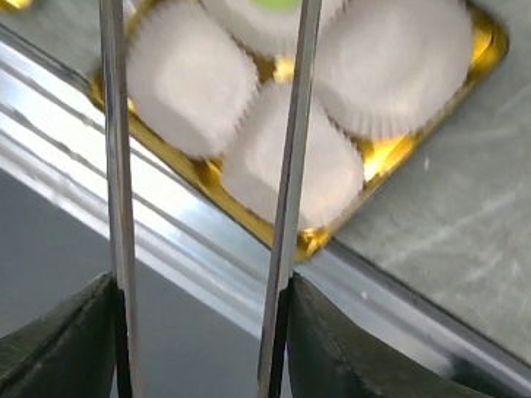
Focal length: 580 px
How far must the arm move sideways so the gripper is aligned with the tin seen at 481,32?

Right by 5.5 in

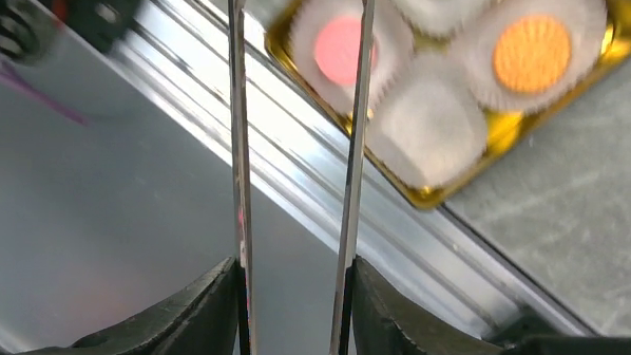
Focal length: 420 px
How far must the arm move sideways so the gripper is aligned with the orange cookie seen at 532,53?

Right by 6.0 in

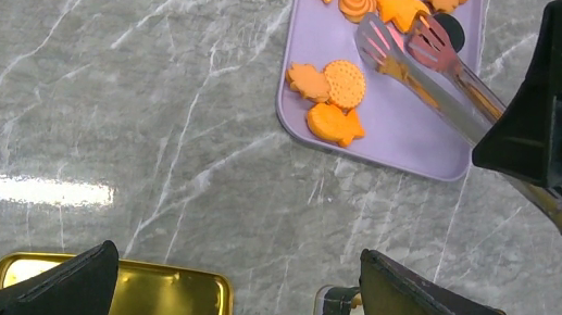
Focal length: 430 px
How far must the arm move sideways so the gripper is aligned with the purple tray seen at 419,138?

Right by 6.8 in

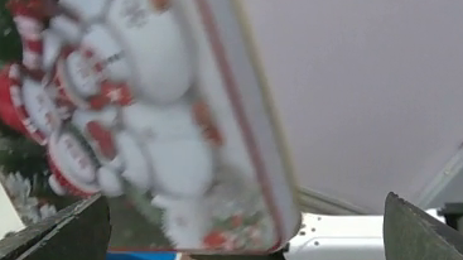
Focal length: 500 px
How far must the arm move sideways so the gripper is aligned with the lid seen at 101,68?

Left by 2.3 in

